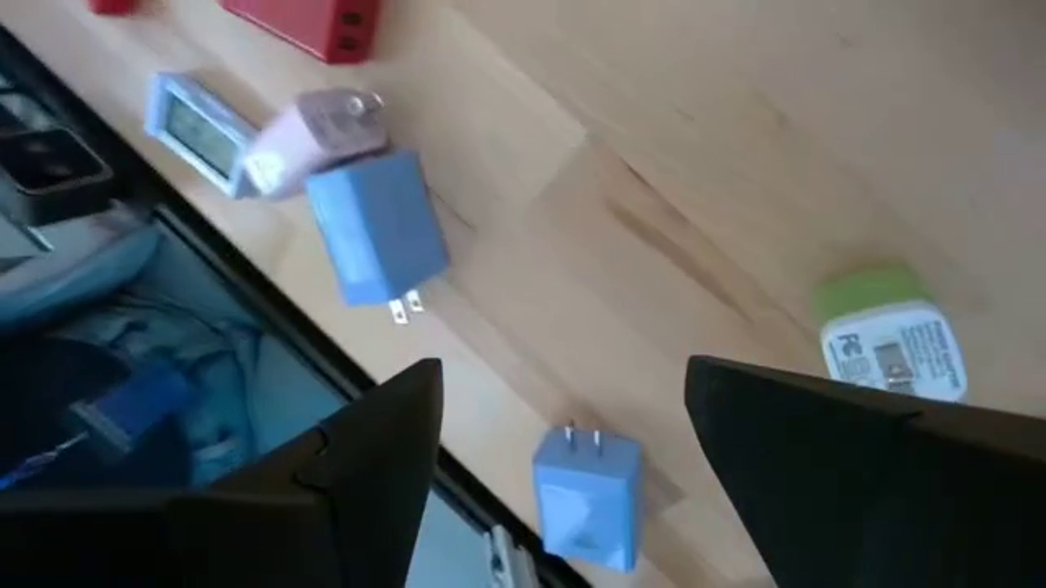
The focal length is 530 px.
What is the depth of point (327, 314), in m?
0.295
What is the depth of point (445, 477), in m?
0.307
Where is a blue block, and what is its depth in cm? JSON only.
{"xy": [368, 196], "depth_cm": 20.3}
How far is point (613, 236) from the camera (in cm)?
21.2
